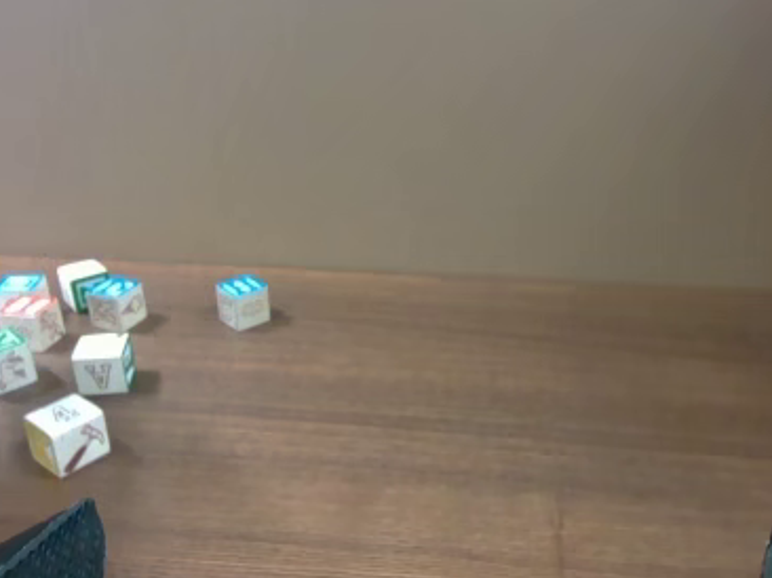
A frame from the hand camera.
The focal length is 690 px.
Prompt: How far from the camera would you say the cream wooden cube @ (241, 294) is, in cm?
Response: 52.4

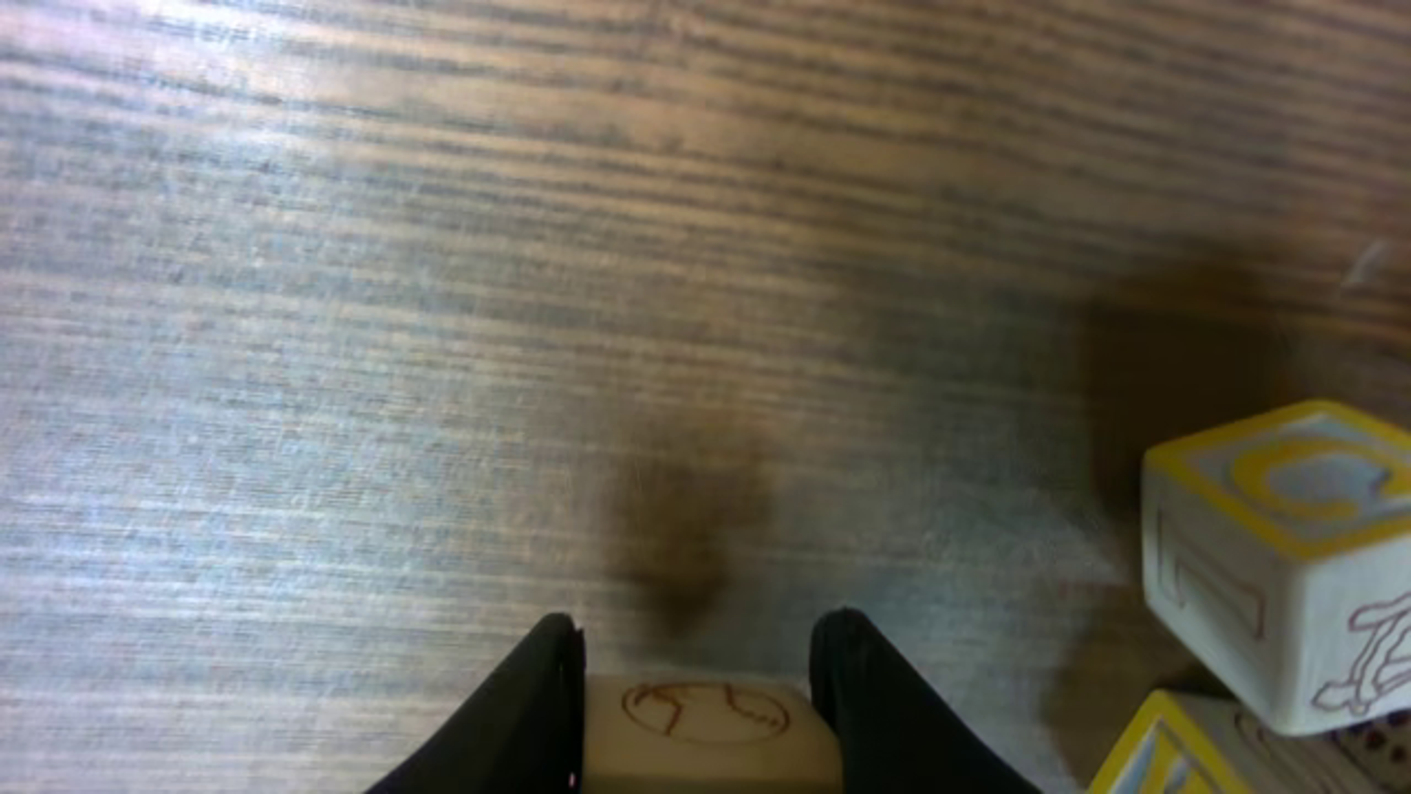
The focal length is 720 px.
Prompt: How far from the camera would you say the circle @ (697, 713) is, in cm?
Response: 8.1

